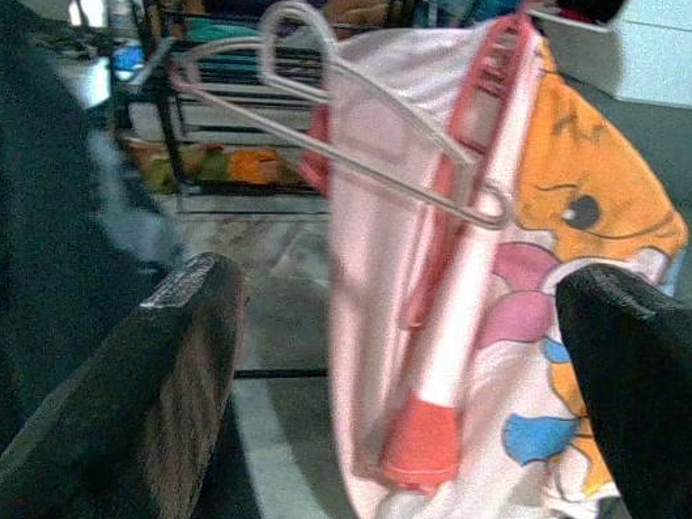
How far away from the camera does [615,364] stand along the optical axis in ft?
0.27

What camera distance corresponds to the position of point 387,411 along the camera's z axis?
603mm

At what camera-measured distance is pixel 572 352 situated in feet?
0.32

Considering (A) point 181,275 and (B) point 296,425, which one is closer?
(A) point 181,275

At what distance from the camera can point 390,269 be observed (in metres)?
0.53

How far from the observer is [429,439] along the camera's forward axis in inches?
21.61

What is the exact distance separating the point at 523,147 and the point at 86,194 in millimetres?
322

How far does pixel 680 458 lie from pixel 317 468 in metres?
0.95

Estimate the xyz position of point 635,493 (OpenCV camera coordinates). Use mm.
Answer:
(43, 35, 78)

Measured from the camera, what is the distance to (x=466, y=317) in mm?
491

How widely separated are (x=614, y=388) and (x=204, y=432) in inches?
2.52

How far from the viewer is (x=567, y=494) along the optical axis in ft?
1.61

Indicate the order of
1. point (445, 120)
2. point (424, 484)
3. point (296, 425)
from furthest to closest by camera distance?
point (296, 425), point (424, 484), point (445, 120)

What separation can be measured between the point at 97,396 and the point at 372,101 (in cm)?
46.2

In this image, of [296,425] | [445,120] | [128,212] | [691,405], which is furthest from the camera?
[296,425]

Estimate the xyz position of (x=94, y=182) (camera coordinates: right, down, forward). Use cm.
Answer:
(-15.5, -4.8, 33.1)

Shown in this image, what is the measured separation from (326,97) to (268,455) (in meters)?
0.69

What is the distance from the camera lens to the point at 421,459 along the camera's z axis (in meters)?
0.56

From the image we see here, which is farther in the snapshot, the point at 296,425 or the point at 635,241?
the point at 296,425

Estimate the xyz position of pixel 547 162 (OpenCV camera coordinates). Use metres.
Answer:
(0.162, -0.078, 0.421)

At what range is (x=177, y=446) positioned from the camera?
71 millimetres

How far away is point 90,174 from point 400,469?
43.9 centimetres

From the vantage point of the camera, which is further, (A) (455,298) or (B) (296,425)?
(B) (296,425)
